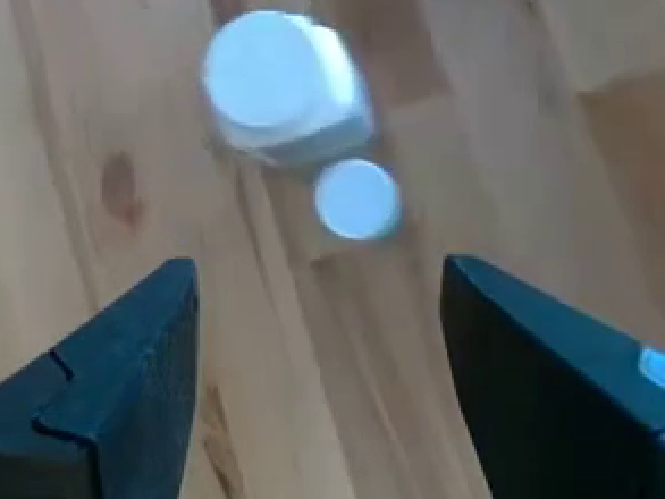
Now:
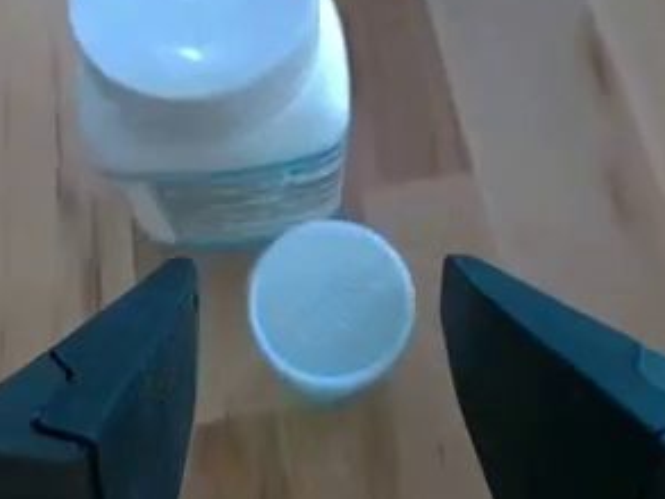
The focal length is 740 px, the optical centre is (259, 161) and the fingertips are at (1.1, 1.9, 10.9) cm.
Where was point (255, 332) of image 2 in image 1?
[323, 220]
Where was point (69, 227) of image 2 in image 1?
[222, 166]
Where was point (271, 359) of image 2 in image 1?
[335, 232]
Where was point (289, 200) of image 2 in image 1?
[337, 139]
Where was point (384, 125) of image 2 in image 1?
[395, 67]
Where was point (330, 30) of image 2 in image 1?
[335, 61]
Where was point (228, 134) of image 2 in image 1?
[292, 130]
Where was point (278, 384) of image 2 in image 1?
[344, 241]
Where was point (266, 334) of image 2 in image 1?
[330, 221]
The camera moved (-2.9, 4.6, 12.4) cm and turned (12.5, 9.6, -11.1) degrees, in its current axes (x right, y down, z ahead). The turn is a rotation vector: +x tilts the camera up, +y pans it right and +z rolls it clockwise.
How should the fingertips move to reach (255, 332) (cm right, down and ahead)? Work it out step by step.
In image 1: (323, 220)
Lens distortion: small
With the camera's turn undone = (323, 220) rotated by (-12.5, -9.6, 11.1) degrees = (170, 387)
Parallax in x = 170 − 255 = -85 px
Pixels from centre = 170 − 259 = -89 px
Depth = (focal length × move right − pixels from centre × move ahead) ÷ parallax = (740 × (-2.9) − (-89) × 12.4) ÷ (-85) = (-2146 − (-1103.6)) ÷ (-85) = -1042.4 ÷ (-85) = 12.3 cm
Right of the camera = (x − centre x) × depth ÷ focal length = (255 − 259) × 12.3 ÷ 740 = -0.1 cm
Down from the camera = (y − centre y) × depth ÷ focal length = (332 − 161) × 12.3 ÷ 740 = 2.8 cm
From the fingertips = (right, down, depth) − fingertips = (-0.1, 2.8, 12.3) − (1.1, 1.9, 10.9) = (-1.2, 0.9, 1.4) cm
Would the fingertips close on that exact spot? maybe
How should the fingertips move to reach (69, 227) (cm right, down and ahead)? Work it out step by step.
In image 1: (222, 166)
Lens distortion: small
With the camera's turn undone = (222, 166) rotated by (-12.5, -9.6, 11.1) degrees = (77, 312)
Parallax in y = 312 − 227 = 85 px
Pixels from centre = 312 − 161 = 151 px
Depth = (focal length × move down − pixels from centre × move ahead) ÷ parallax = (740 × 4.6 − 151 × 12.4) ÷ 85 = (3404 − 1872.4) ÷ 85 = 1531.6 ÷ 85 = 18.0 cm
Right of the camera = (x − centre x) × depth ÷ focal length = (69 − 259) × 18.0 ÷ 740 = -4.6 cm
Down from the camera = (y − centre y) × depth ÷ focal length = (227 − 161) × 18.0 ÷ 740 = 1.6 cm
From the fingertips = (right, down, depth) − fingertips = (-4.6, 1.6, 18.0) − (1.1, 1.9, 10.9) = (-5.7, -0.3, 7.1) cm
Would the fingertips close on that exact spot? no
